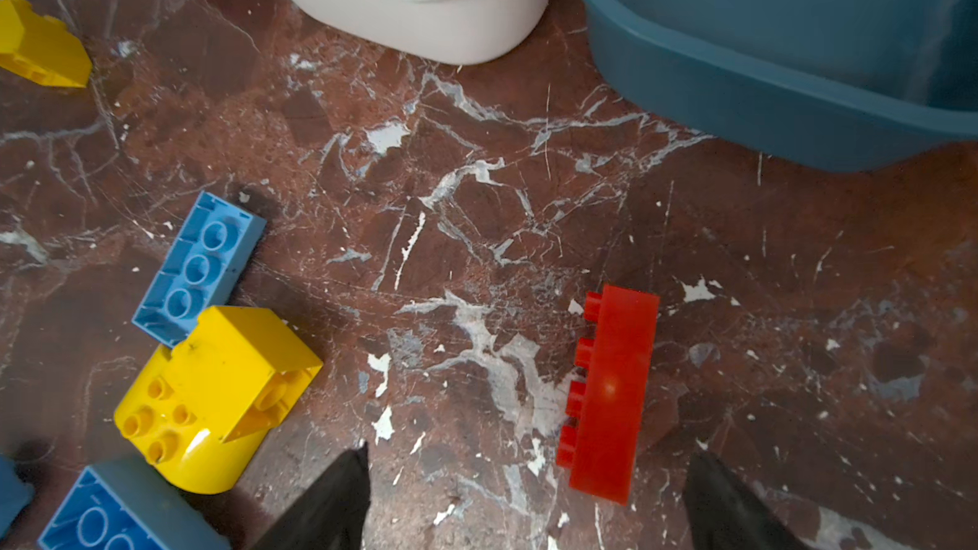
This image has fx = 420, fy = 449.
Ignore everything else; how wide is the red brick located at (612, 391)? Tell me briefly.
roughly 26 millimeters
Estimate how far the red brick located at (612, 391) lies from the yellow rounded brick located at (219, 391) in the physical scene. Tell me briefly.
The distance is about 147 millimeters.
Estimate how far from the lens the red brick located at (612, 391) is. Tell me briefly.
Maybe 141 millimeters.
